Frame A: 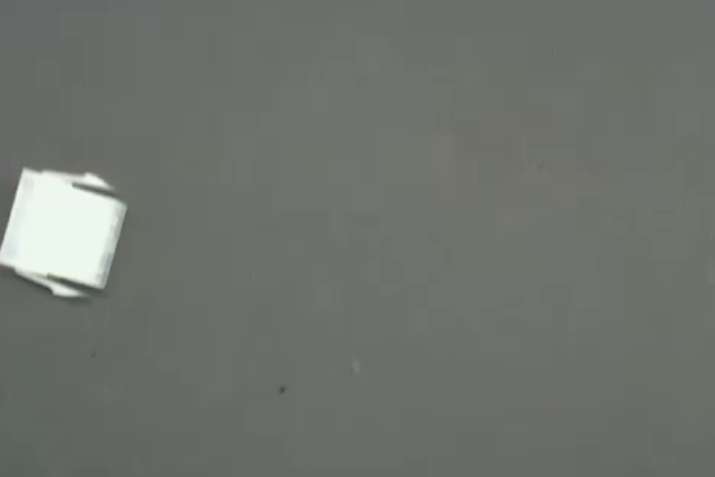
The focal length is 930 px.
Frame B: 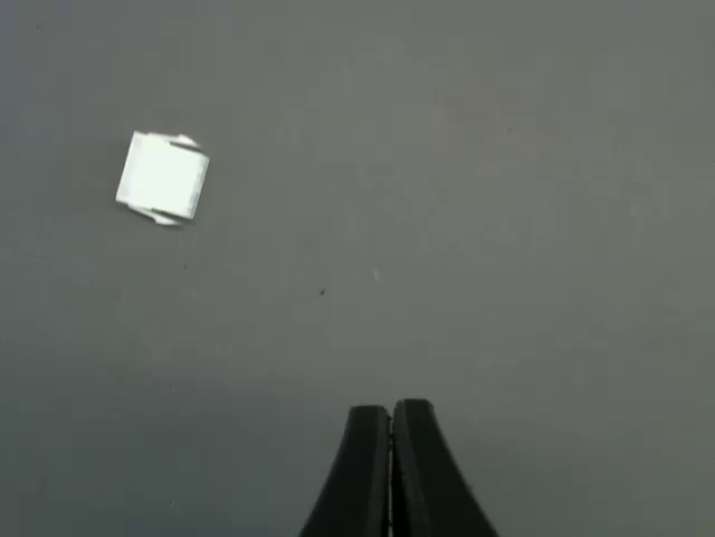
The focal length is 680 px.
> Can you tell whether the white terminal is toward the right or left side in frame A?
Left
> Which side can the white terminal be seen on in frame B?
Left
